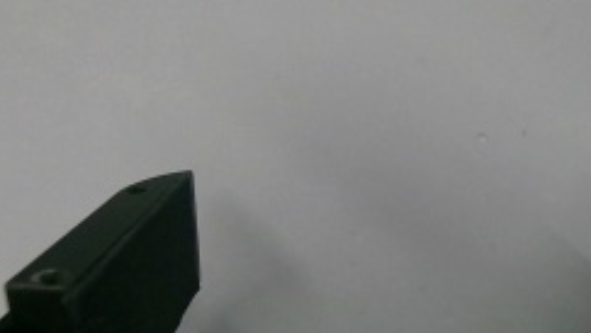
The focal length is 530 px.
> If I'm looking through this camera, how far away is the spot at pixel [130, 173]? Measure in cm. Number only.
13.1
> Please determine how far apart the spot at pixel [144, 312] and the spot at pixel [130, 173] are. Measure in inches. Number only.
2.4
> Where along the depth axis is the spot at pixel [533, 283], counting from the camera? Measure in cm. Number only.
10.5
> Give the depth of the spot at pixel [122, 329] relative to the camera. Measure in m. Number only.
0.070
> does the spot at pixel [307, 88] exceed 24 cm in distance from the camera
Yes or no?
no
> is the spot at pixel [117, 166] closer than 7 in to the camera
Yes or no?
yes
